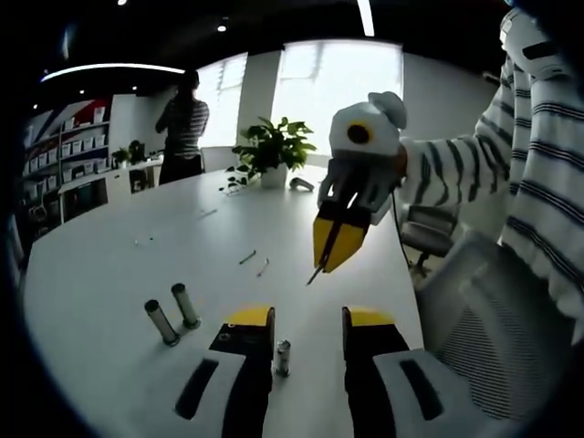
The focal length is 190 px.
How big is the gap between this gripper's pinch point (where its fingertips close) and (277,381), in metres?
0.121

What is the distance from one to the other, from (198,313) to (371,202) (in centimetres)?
26.5

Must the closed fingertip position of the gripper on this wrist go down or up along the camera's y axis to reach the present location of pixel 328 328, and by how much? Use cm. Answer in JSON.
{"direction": "down", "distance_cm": 8.3}

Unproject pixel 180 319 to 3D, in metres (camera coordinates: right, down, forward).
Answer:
(-0.172, 0.132, 0.202)

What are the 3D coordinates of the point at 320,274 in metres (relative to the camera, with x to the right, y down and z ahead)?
(0.029, 0.092, 0.347)

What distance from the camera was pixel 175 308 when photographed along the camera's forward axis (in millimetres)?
216

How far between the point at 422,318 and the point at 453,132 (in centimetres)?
254.1

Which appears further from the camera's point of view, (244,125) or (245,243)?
(244,125)

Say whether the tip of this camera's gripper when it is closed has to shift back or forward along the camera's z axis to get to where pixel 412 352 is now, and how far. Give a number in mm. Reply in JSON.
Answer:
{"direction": "back", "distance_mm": 61}

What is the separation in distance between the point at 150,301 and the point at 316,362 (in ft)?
0.656

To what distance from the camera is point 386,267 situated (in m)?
0.382

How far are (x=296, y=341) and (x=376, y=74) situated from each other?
2.799 meters

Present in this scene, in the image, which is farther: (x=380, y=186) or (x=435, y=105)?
(x=435, y=105)

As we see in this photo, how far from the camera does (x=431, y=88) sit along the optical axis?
1.592 metres

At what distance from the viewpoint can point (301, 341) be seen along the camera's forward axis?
0.210m

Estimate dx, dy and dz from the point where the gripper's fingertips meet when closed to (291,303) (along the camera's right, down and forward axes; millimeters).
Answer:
(-23, 60, 157)

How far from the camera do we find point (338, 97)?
212.1 cm

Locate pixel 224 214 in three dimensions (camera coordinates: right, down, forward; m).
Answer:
(-0.247, -0.027, 0.557)

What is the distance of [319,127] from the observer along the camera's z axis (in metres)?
2.358

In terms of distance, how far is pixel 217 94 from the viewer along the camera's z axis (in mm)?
2687

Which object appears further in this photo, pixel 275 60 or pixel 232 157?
pixel 275 60

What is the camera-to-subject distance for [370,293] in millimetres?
304

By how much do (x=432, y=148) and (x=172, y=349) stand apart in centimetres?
44.9

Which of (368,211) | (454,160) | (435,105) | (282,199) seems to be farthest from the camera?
(435,105)

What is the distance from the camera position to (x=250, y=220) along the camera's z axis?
1.778ft

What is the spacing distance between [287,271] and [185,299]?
19.4 cm

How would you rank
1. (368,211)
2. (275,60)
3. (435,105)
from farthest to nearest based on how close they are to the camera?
1. (275,60)
2. (435,105)
3. (368,211)
